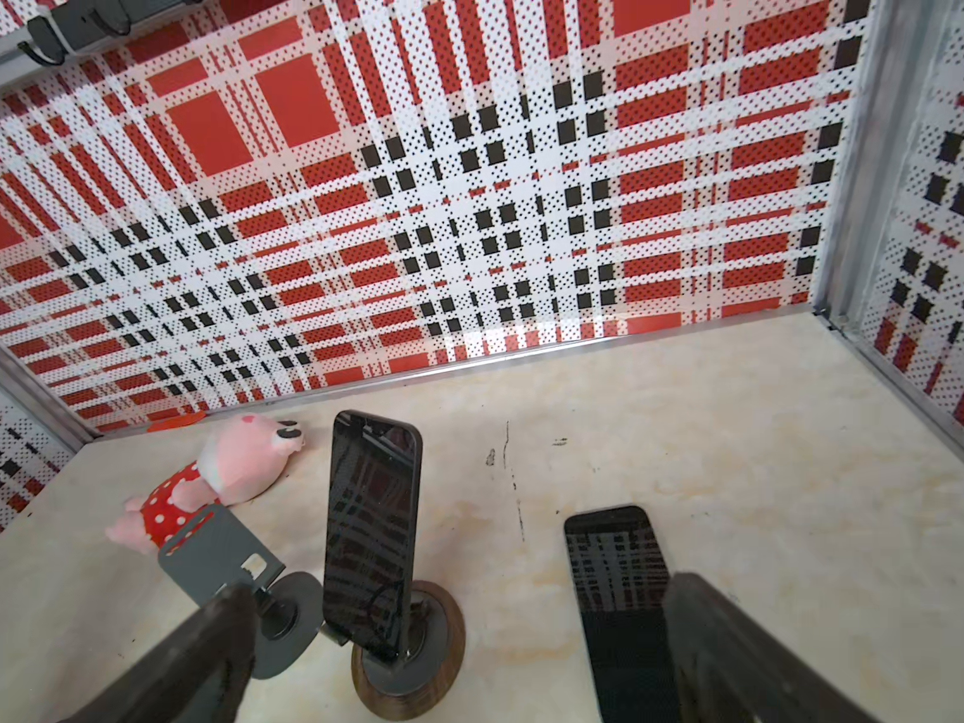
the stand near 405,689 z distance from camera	31 centimetres
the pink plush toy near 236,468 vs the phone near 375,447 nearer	the phone
